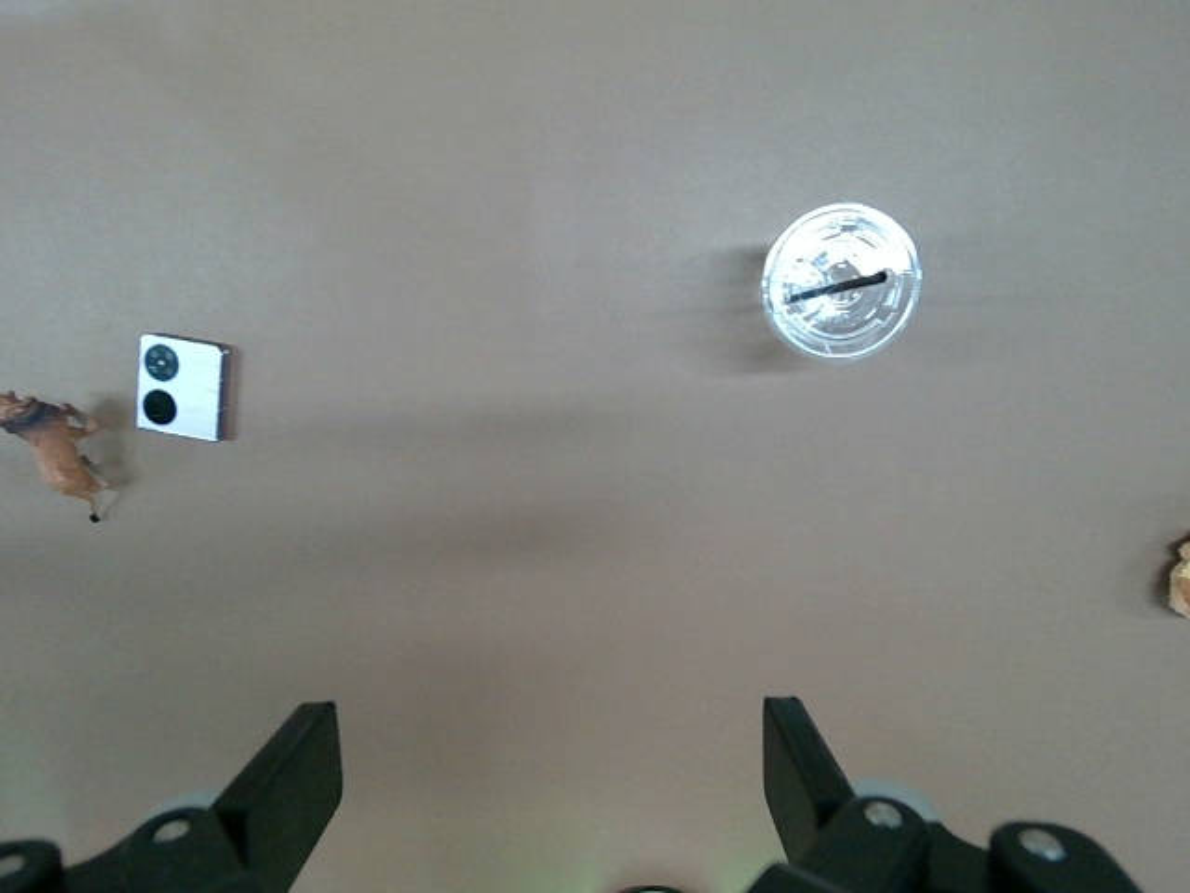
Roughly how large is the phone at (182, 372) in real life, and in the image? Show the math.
Physical size ≈ 8.6 cm
Opposite edges: (179, 436), (185, 339)
Size in the image = √((185 − 179)² + (436 − 339)²) = 97 px
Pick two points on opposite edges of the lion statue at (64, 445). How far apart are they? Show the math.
Physical size ≈ 11.0 cm
Opposite edges: (10, 391), (106, 487)
Size in the image = √((106 − 10)² + (487 − 391)²) = 136 px
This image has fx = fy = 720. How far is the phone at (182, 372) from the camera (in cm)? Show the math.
Depth = focal length × physical size / size in the image = 720 × 8.6 / 97 = 63.8 cm
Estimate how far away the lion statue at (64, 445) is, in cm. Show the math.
Depth = focal length × physical size / size in the image = 720 × 11.0 / 136 = 58.2 cm
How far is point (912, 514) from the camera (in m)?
0.61
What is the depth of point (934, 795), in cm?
66.2
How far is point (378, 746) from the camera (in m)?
0.70
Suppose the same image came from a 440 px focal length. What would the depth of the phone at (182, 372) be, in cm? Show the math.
Depth = focal length × physical size / size in the image = 440 × 8.6 / 97 = 39.0 cm
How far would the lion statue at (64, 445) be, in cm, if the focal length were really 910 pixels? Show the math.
Depth = focal length × physical size / size in the image = 910 × 11.0 / 136 = 73.6 cm
